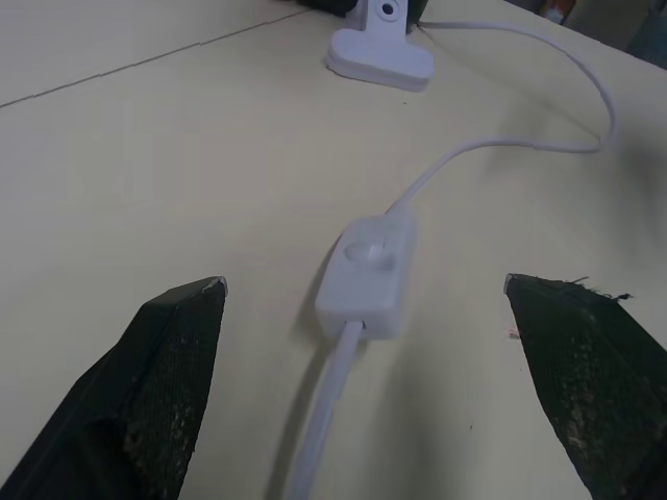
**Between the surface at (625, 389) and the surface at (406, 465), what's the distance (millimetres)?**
73 mm

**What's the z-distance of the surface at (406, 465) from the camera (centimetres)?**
11.8 cm

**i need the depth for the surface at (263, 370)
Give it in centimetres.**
12.6 cm

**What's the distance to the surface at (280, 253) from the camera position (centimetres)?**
15.9 cm

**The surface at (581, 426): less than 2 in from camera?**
No

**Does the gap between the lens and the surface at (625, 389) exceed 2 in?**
Yes

